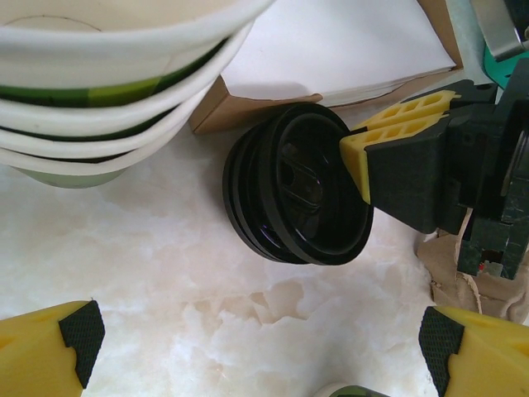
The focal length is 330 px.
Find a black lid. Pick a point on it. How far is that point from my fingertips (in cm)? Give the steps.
Where the fingertips would meet: pixel (261, 320), depth ≈ 9.4 cm
Black lid: pixel (302, 194), depth ≈ 19.9 cm
Forward = object depth - fingertip depth = 19.9 - 9.4 = 10.5 cm
Right of the fingertips ≈ 2.5 cm
Down from the fingertips ≈ -3.8 cm
Straight-line distance = sqrt(forward^2 + right^2 + down^2) = sqrt(10.5^2 + 2.5^2 + (-3.8)^2) = 11.4 cm
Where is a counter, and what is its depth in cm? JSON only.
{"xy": [165, 273], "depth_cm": 18.6}
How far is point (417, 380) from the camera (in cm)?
26.1
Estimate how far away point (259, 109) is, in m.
0.187
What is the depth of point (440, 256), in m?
0.247
